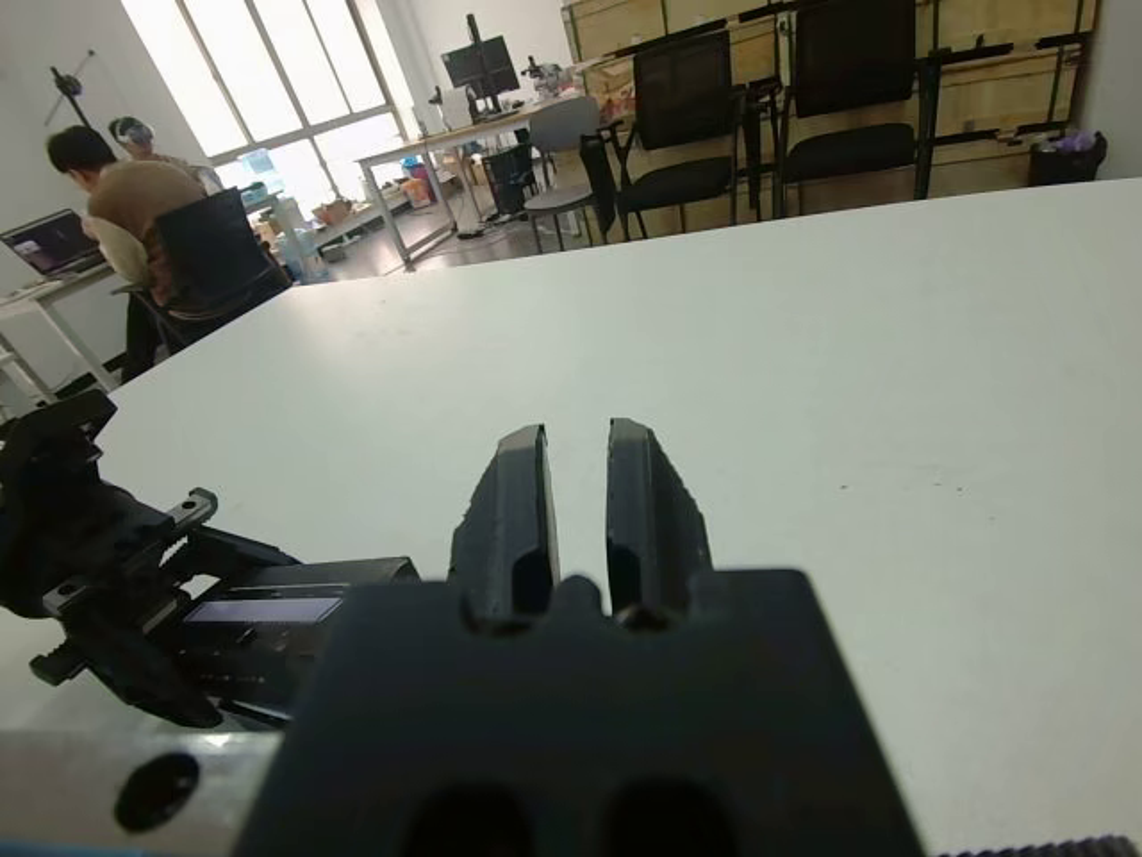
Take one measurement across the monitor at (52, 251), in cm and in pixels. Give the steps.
True size ≈ 23.1 cm
Opposite edges: (41, 220), (60, 270)
Size in pixels = sqrt((60 - 41)^2 + (270 - 220)^2) = 53 px
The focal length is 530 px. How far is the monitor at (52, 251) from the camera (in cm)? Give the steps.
Distance = focal length * true size / size in pixels = 530 * 23.1 / 53 = 231.0 cm
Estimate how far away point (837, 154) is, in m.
2.073
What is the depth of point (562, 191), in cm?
260.9
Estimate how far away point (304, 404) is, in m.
0.513
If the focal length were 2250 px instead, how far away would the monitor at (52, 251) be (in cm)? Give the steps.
Distance = focal length * true size / size in pixels = 2250 * 23.1 / 53 = 980.7 cm
